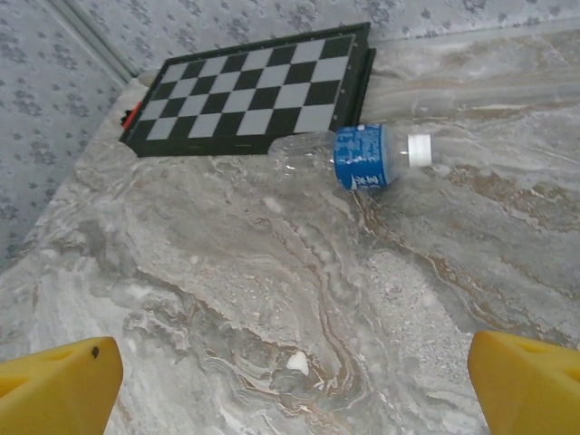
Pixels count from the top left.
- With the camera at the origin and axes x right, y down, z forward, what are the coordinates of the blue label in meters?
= (0.066, -0.048, 0.332)
